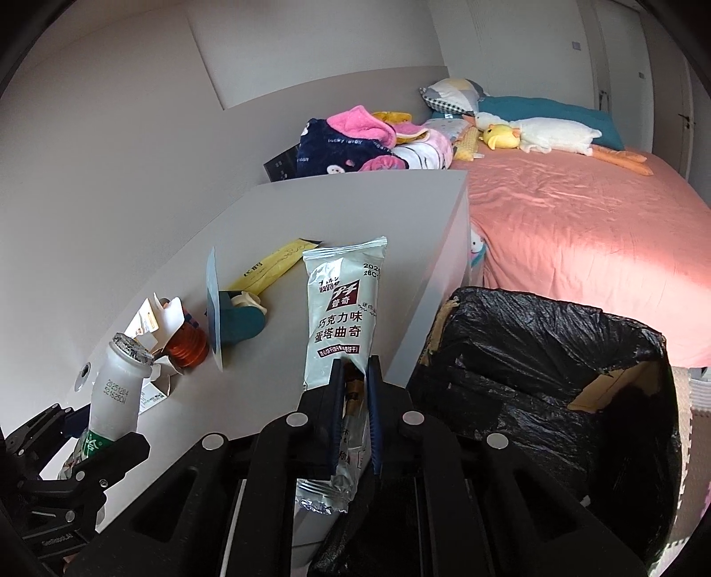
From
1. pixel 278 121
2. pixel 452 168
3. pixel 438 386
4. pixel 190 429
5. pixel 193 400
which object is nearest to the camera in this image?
pixel 190 429

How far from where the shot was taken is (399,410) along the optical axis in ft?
0.285

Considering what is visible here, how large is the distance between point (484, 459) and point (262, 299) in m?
0.255

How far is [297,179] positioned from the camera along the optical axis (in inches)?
21.04

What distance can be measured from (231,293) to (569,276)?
848 mm

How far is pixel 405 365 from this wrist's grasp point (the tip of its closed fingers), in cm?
11.8

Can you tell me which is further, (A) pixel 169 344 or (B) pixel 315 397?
(A) pixel 169 344

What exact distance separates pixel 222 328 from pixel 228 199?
0.464 metres

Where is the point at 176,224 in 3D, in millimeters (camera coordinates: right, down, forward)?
(-371, -153, 462)

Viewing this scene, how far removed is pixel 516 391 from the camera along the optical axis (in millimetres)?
358

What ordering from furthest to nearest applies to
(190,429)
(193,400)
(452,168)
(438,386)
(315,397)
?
(452,168) > (438,386) > (193,400) > (190,429) > (315,397)

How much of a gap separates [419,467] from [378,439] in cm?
1.5

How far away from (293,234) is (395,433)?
0.322 m

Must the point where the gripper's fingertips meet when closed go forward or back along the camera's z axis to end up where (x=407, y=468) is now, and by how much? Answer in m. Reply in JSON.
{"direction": "back", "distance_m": 0.063}

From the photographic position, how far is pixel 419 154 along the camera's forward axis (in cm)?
73.5

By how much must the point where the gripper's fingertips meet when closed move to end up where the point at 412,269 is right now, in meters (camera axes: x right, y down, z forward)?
(0.051, -0.064, 0.117)

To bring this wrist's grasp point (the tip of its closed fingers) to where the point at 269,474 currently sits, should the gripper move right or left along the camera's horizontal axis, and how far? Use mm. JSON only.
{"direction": "left", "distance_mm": 22}

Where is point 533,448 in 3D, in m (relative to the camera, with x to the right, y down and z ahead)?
(0.278, 0.234, 0.314)

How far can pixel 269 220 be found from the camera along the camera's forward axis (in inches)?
16.37

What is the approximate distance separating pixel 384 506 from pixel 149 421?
0.258 metres

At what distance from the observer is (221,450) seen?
0.062 metres

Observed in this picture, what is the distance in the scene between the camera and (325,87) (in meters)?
0.713

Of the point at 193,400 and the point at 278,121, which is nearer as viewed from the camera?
the point at 193,400

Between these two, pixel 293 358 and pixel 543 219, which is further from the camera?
pixel 543 219

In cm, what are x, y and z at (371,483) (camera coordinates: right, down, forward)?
(1.4, 16.3, 20.2)

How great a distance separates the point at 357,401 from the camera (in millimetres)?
116

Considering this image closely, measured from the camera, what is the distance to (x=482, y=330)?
13.01 inches
